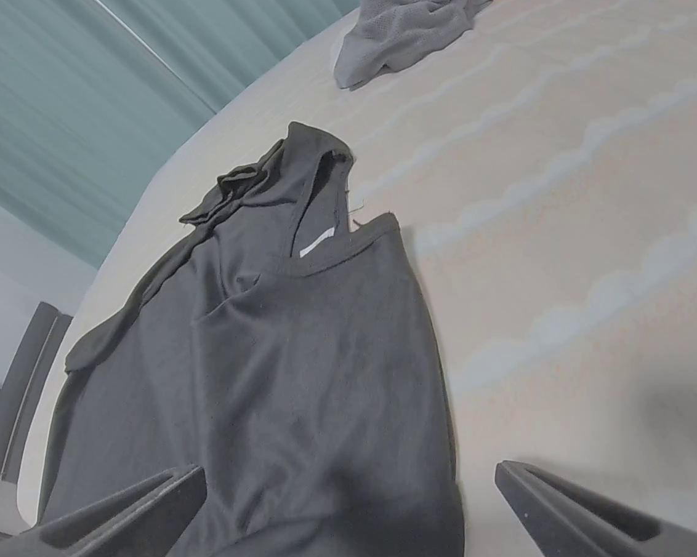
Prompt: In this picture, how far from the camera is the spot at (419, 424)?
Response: 4.5 inches, roughly.

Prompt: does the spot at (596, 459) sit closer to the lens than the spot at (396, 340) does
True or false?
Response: true

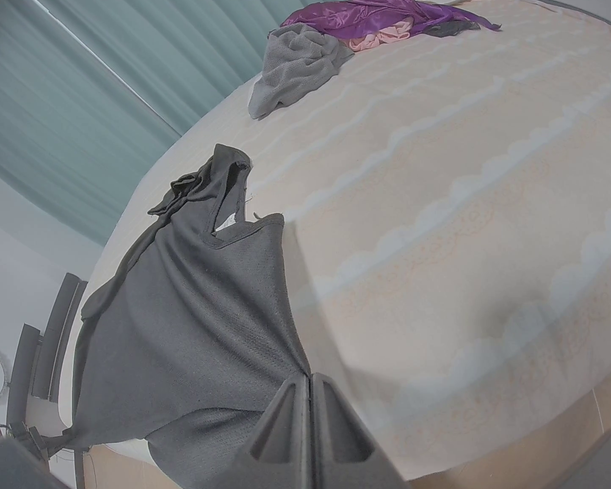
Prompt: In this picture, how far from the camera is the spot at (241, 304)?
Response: 5.4 inches, roughly.

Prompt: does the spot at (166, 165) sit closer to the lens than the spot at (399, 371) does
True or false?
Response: false

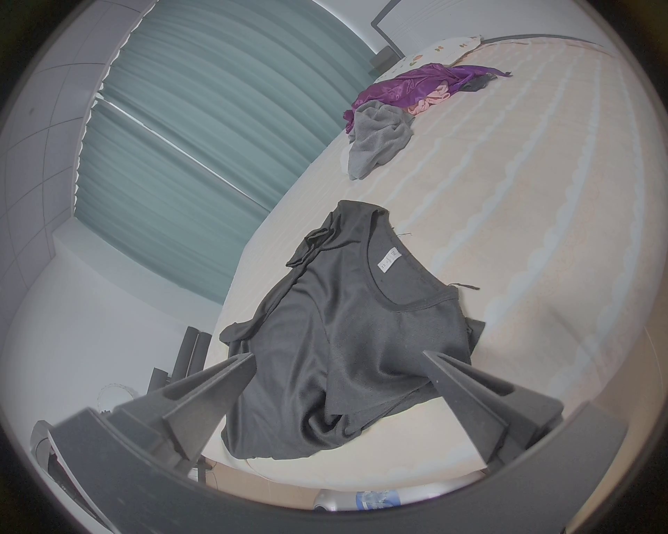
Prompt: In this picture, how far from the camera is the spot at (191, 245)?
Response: 66.2 inches, roughly.

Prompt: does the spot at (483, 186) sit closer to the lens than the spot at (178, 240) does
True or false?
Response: true

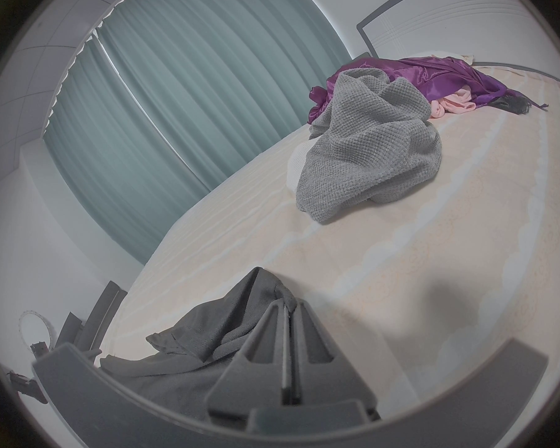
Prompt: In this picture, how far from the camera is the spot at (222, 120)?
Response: 43.0 inches, roughly.

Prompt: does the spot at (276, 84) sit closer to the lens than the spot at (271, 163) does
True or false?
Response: false

